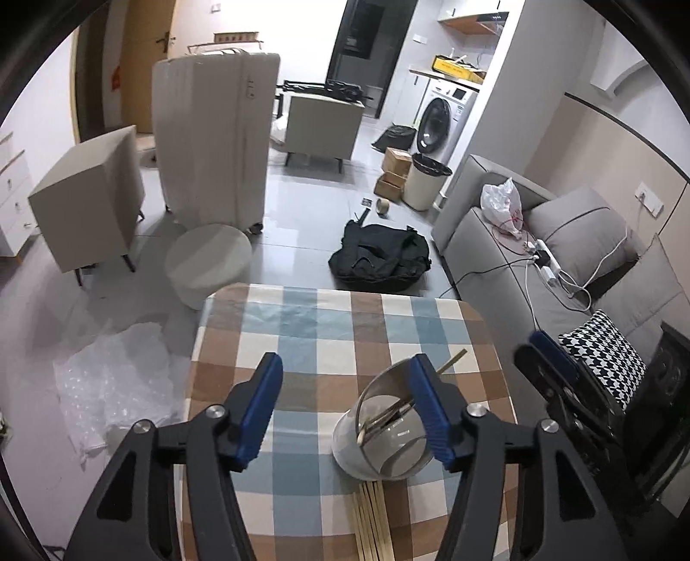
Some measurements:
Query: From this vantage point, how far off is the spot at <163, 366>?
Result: around 62.4 cm
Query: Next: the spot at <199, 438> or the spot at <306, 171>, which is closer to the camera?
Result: the spot at <199, 438>
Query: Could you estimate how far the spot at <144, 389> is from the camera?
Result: around 56.2 cm
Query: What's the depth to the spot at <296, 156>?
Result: around 163.6 cm
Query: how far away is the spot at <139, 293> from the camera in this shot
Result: around 74.6 cm
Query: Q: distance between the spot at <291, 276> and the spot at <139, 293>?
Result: around 58.6 cm
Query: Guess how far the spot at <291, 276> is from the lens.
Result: around 97.0 cm
